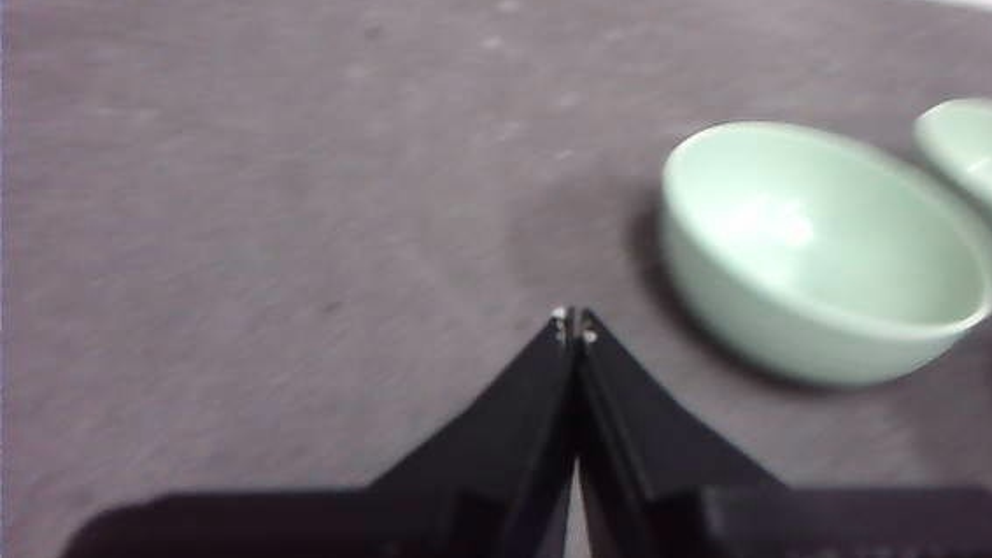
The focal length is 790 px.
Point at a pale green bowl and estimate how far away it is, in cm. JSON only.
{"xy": [819, 255], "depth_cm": 38.1}
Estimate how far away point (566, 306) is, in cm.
32.6
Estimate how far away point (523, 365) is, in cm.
10.9
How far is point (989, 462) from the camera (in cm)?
30.6
